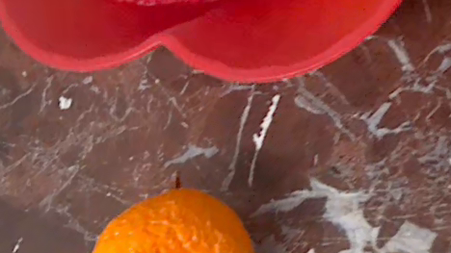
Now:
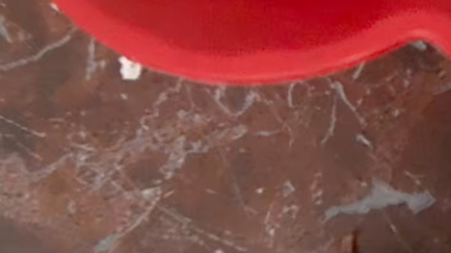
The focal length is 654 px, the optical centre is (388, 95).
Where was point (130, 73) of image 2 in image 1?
[64, 105]
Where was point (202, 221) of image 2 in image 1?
[100, 179]
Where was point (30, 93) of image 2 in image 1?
[7, 123]
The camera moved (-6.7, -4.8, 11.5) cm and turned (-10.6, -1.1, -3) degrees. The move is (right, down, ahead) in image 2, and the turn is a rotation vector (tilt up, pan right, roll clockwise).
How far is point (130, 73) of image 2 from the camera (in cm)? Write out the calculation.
Match in image 1: (64, 105)
Lens distortion: small
Without the rotation = (64, 105) rotated by (10.6, 1.1, 3) degrees = (77, -33)
Shift in y = -33 − 73 = -106 px
Pixels from centre = -33 − 95 = -128 px
Depth = (focal length × move down − pixels from centre × move ahead) / shift = (654 × (-4.8) − (-128) × 11.5) / (-106) = (-3139.2 − (-1472)) / (-106) = -1667.2 / (-106) = 15.7 cm
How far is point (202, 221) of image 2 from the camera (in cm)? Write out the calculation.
Match in image 1: (100, 179)
Lens distortion: small, but non-square pixels can throw off triangulation
Depth ≈ 13.9 cm
